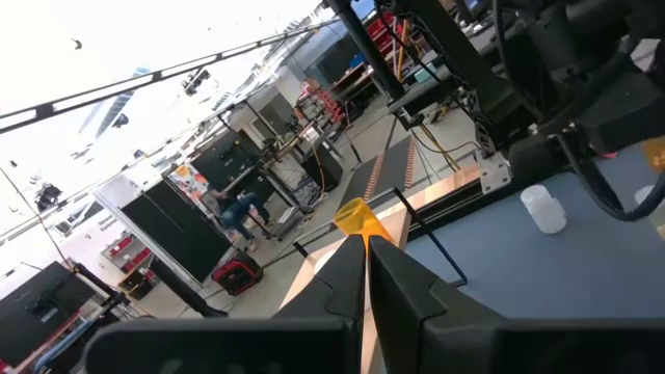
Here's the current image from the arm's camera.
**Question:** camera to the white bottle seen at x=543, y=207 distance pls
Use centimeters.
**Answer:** Looks like 42.5 centimeters.

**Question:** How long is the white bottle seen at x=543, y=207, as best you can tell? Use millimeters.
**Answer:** That's around 67 millimeters.

